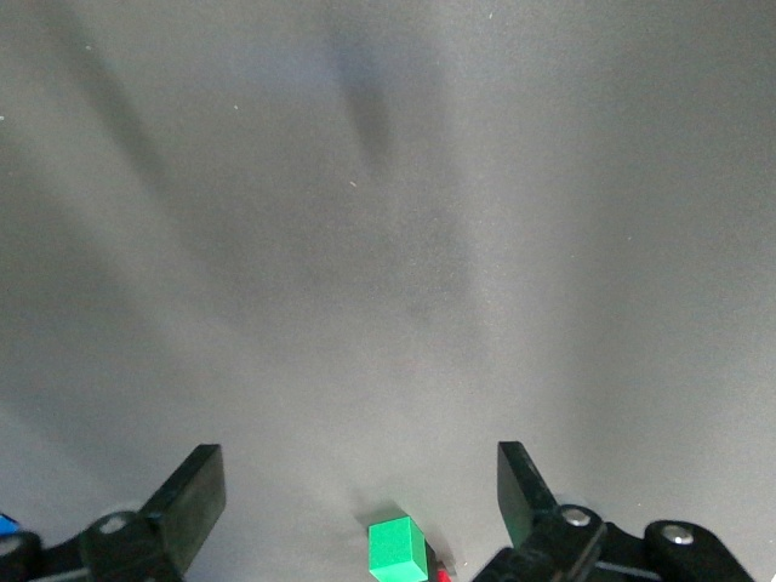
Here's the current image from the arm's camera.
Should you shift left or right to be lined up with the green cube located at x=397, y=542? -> right
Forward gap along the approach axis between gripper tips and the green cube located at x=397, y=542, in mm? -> 178 mm
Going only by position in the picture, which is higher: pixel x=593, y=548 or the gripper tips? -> the gripper tips
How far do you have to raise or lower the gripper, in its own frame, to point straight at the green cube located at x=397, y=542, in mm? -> down: 140 mm
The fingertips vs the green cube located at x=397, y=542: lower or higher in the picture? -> higher
